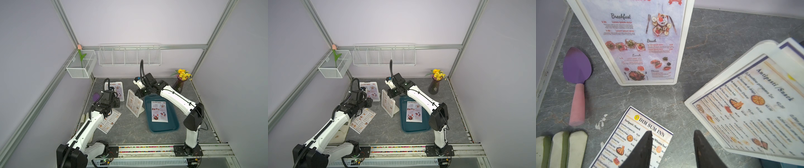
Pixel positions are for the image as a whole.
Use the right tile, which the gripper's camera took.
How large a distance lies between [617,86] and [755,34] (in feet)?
1.879

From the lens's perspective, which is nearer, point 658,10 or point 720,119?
point 658,10

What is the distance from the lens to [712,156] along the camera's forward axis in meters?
0.063

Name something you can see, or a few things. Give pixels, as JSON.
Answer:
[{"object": "loose menu", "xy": [637, 139]}]

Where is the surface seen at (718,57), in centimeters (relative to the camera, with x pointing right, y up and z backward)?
(17.5, 8.6, -34.7)

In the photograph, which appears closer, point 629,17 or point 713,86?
point 629,17

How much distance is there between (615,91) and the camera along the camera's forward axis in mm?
272

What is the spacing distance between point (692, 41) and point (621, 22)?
270mm

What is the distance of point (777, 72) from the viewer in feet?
0.365

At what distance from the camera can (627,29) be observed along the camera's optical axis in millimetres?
155

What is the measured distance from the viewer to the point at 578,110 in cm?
22.3

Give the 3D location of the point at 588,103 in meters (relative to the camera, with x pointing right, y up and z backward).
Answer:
(-0.226, -0.051, -0.257)

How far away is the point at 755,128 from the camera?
0.535ft

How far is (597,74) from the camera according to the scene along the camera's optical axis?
0.281 metres

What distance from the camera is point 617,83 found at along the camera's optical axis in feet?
0.919

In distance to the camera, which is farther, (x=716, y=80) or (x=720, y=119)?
(x=720, y=119)

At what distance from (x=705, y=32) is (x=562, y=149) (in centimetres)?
53.1

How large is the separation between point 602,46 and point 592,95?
0.161 meters
